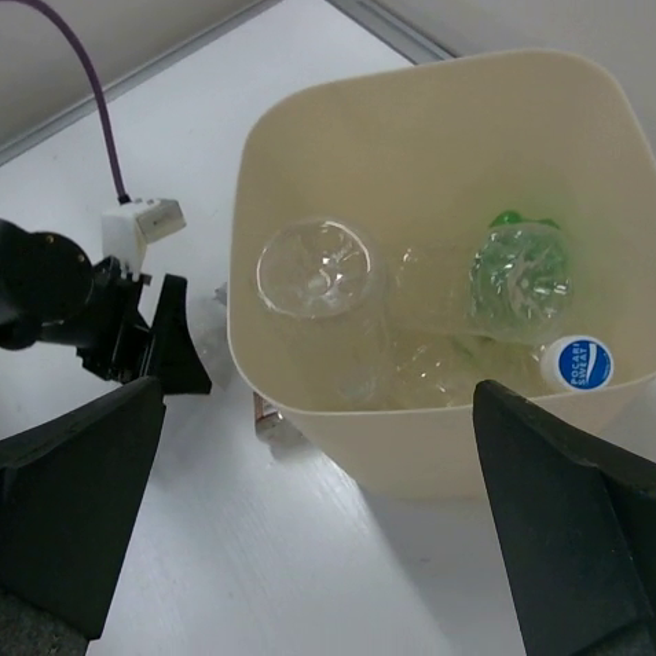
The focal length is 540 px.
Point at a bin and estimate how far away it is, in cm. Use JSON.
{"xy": [414, 154], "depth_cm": 33.1}
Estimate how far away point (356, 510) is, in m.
0.452
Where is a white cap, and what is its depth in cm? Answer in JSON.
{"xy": [576, 363], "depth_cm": 26.6}
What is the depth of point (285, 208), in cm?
33.0
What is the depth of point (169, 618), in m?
0.439
